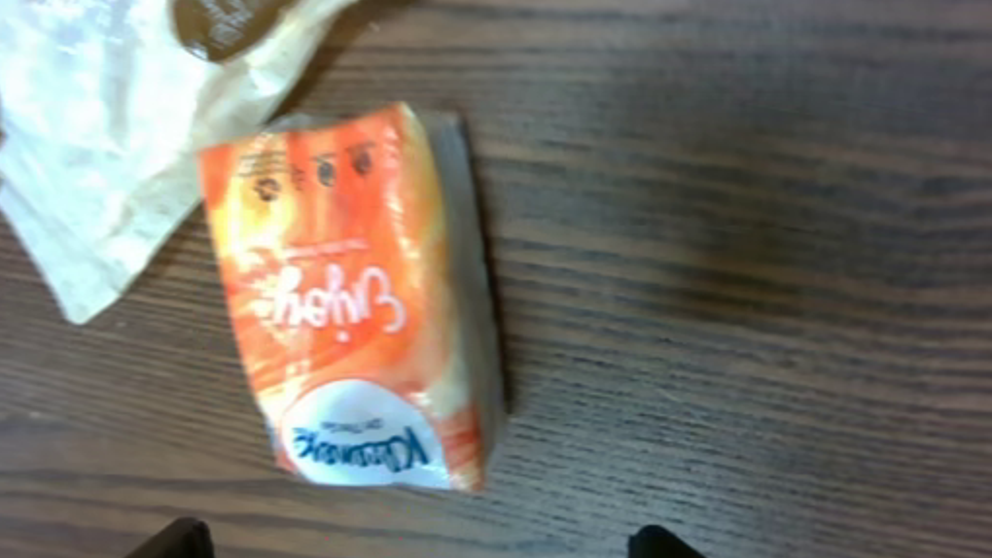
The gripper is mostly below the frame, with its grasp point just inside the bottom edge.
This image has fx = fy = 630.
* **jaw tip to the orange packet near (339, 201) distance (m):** 0.064
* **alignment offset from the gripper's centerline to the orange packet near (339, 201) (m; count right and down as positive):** [-0.018, -0.043]
